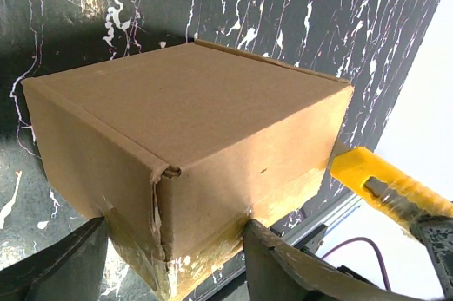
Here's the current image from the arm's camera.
How far is the yellow utility knife in front of your fingers, counting only the gripper's forward direction? No need to be exact. Answer in a sentence.
The approach depth from the fingertips to the yellow utility knife is about 10 millimetres.
Exercise: find the lateral displacement from the fingertips to the yellow utility knife. No need to be exact. Answer in a sentence.
To line the gripper up with the yellow utility knife, it needs to move 101 millimetres to the right.
How big is the gap between the gripper tips and the box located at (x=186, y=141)? No need to be exact. Answer in a sentence.
The box is located 55 millimetres from the end effector's fingertips.
